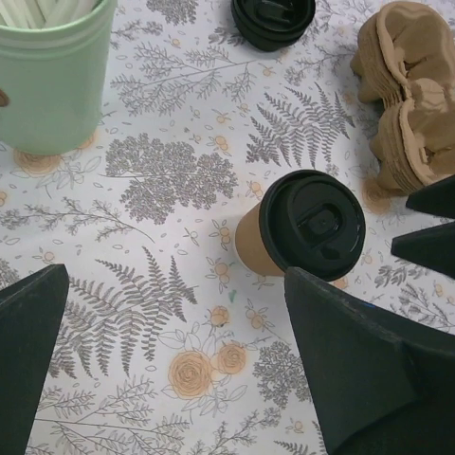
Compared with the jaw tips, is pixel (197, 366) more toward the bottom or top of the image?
Pixel (197, 366) is nearer the bottom of the image than the jaw tips.
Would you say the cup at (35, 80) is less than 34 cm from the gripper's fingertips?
yes
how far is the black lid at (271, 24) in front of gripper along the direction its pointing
35.6 cm from the fingertips.
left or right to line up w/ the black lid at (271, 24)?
Easy: right.
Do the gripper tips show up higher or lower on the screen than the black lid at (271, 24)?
In the shot, the gripper tips appear lower than the black lid at (271, 24).
